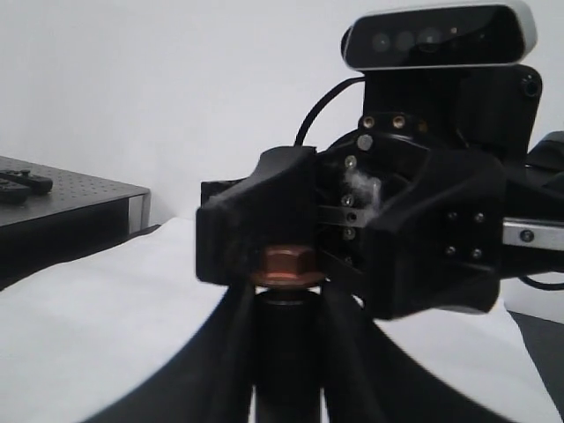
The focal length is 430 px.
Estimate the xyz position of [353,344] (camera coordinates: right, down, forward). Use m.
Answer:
(0.013, 0.029, 0.082)

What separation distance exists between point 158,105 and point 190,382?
803 millimetres

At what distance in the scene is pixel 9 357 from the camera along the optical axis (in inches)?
15.09

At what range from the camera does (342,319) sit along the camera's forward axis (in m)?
0.092

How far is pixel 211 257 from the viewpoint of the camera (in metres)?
0.107

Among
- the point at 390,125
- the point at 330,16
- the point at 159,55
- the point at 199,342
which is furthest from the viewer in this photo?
the point at 159,55

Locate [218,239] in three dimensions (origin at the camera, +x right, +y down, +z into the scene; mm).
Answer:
(-16, 12, 108)

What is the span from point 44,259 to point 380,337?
644mm

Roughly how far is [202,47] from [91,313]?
1.627ft

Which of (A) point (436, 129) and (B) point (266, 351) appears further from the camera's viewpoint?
(A) point (436, 129)

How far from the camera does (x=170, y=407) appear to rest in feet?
0.207

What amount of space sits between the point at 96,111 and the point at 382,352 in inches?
34.92

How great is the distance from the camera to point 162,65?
802 mm

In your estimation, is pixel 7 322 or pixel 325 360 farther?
pixel 7 322

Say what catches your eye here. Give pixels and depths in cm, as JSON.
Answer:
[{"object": "black sleeve", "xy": [286, 352], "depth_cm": 10.3}]

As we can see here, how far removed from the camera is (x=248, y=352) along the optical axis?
96 millimetres

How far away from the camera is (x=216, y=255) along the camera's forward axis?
0.352ft

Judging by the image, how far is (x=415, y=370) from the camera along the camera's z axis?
0.074 m
